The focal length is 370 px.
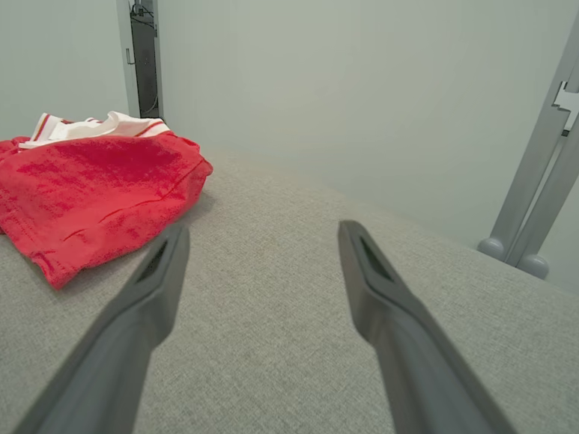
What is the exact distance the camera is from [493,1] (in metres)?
0.553

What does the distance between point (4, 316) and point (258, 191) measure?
0.278 metres

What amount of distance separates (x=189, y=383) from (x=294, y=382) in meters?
0.061

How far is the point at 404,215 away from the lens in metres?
0.753

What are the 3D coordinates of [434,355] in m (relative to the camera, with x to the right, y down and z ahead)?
(0.026, 0.025, 0.070)

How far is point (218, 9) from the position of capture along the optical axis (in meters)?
0.886

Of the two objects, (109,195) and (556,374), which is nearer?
(556,374)

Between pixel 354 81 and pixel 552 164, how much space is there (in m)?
0.354

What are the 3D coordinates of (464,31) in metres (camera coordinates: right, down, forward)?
(0.271, -0.288, 0.589)

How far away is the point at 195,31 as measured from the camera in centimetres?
95.9

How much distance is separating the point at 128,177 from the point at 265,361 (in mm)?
219

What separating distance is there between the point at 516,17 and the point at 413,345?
639 mm

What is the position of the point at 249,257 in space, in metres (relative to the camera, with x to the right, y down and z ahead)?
(-0.034, 0.035, 0.317)

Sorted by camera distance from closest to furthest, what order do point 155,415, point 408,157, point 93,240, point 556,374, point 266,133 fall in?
point 155,415, point 556,374, point 93,240, point 408,157, point 266,133

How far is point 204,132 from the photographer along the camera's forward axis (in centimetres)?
107.7

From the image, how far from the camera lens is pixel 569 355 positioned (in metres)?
0.265

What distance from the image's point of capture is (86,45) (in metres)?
0.764

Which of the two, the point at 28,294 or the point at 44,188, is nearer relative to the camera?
the point at 28,294

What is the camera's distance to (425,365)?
0.069m

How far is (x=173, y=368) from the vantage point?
219 millimetres

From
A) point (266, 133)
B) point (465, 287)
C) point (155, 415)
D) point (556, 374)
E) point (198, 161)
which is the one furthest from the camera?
point (266, 133)

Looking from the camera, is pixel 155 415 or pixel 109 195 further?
pixel 109 195

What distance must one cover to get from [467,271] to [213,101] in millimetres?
841
